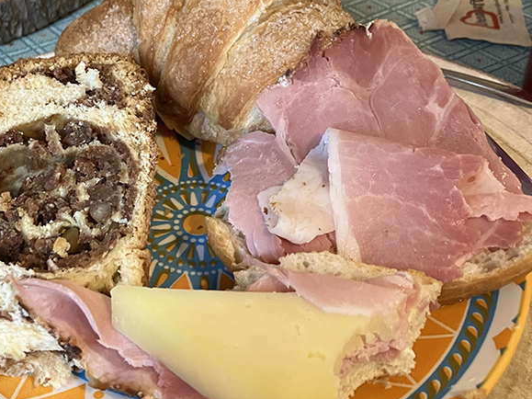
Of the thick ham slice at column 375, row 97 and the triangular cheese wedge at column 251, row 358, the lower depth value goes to the triangular cheese wedge.
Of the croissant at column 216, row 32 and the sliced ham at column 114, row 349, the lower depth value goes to the sliced ham.
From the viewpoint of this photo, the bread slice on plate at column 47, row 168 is 36 cm away.
